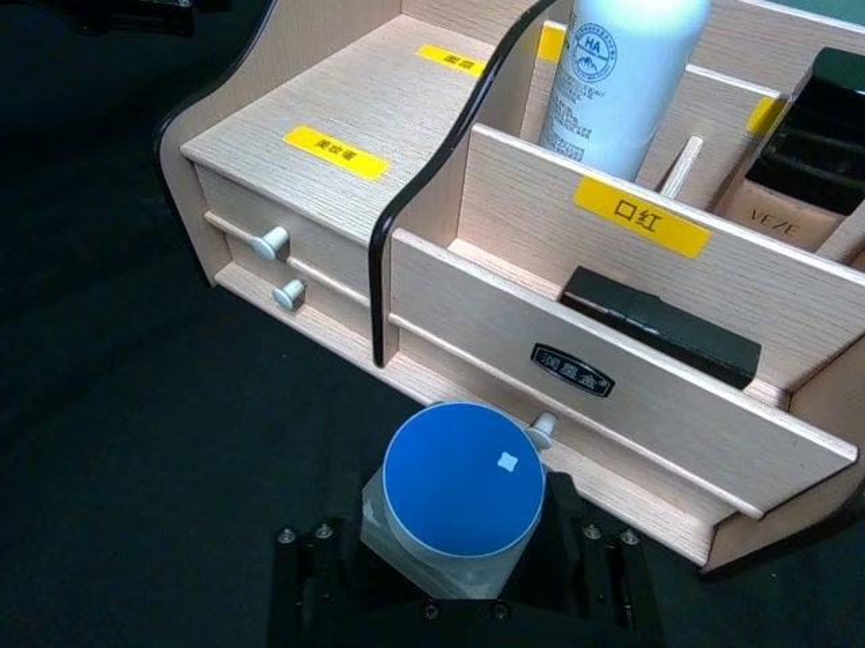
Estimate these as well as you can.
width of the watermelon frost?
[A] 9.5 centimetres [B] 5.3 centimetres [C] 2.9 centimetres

B

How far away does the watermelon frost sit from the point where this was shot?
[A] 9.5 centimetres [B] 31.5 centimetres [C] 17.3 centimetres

C

